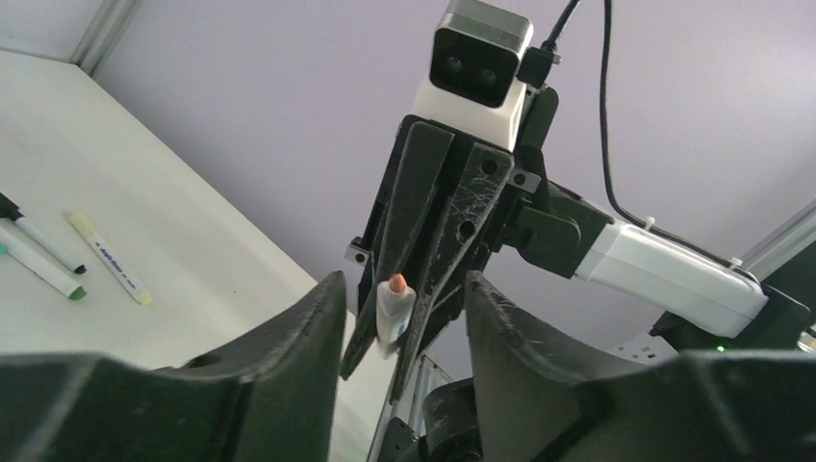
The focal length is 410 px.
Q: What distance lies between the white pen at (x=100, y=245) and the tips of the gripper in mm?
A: 415 mm
